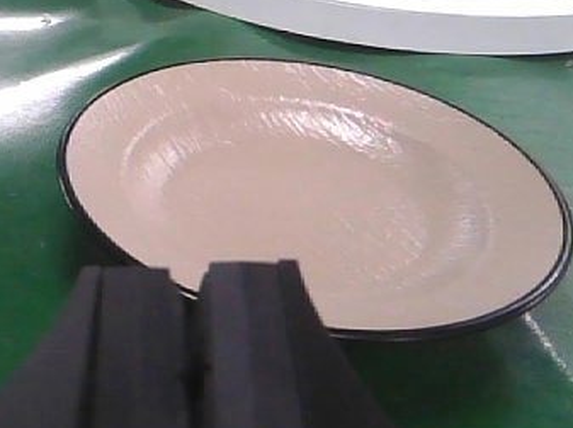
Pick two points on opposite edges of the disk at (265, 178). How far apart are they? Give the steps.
Actual size ≈ 22.4 cm
Edges: (74, 123), (567, 266)
Size in pixels = √((567 - 74)² + (266 - 123)²) = 513 px
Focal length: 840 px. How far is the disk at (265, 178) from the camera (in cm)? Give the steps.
Distance from the camera = focal length × actual size / size in pixels = 840 × 22.4 / 513 = 36.7 cm
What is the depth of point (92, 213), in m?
0.35
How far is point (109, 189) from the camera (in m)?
0.37
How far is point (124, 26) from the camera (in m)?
0.61
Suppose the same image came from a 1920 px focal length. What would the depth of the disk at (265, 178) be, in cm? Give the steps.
Distance from the camera = focal length × actual size / size in pixels = 1920 × 22.4 / 513 = 83.8 cm
